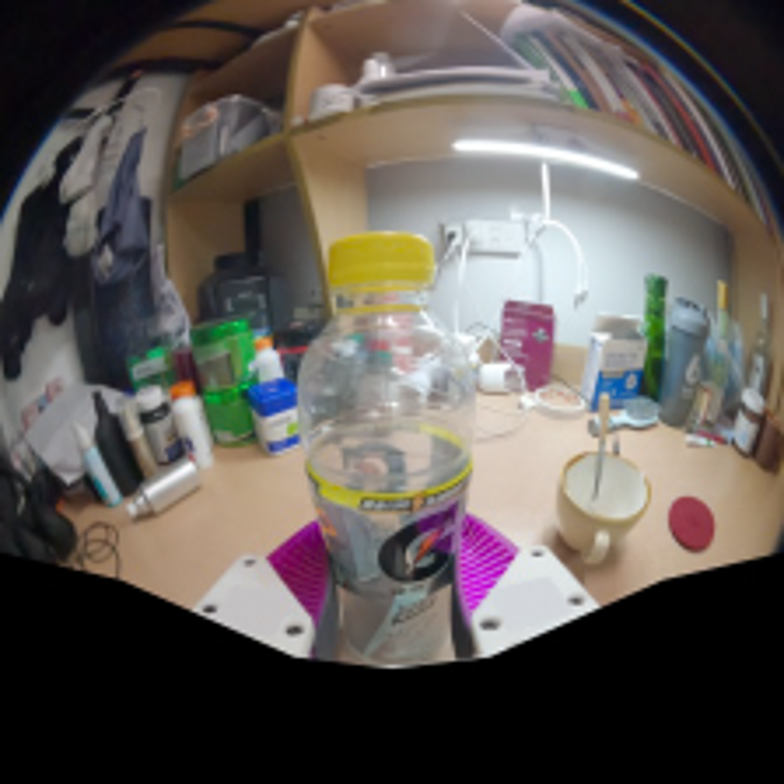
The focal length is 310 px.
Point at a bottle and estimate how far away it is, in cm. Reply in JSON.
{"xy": [386, 446], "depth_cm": 7.6}
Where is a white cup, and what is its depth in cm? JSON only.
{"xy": [589, 526], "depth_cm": 18.2}
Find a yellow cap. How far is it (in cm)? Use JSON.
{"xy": [379, 260], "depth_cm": 7.7}
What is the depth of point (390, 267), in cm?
7.7
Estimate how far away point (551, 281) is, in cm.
62.8
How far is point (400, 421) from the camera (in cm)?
7.6
